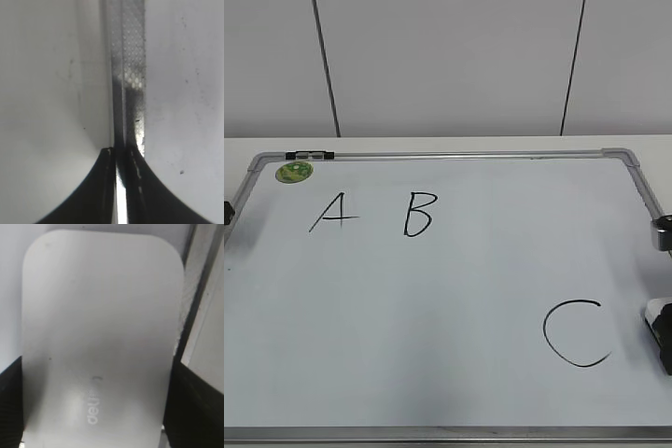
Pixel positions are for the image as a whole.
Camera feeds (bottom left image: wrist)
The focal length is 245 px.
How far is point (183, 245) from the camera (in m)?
0.114
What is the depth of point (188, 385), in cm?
8.9
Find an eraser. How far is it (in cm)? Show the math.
Location: (100, 323)
Opposite edges: (23, 338), (175, 338)
Size in pixels = 175 − 23 = 152 px
Actual size ≈ 5.9 cm
Depth = focal length × actual size / size in pixels = 245 × 5.9 / 152 = 9.5 cm
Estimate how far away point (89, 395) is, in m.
0.098
